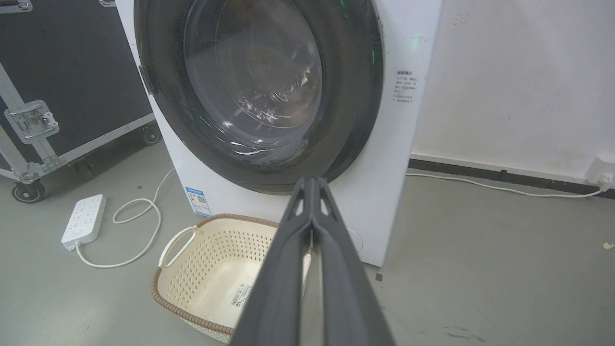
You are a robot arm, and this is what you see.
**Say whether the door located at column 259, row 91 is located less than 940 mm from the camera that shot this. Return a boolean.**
true

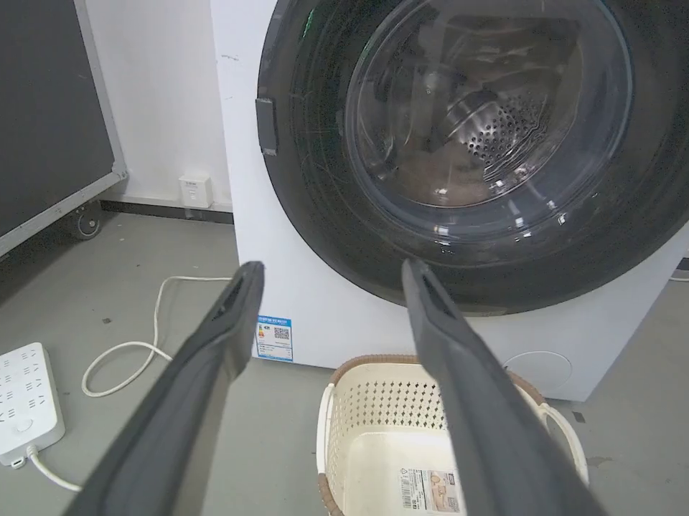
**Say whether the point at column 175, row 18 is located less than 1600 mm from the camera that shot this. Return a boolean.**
true

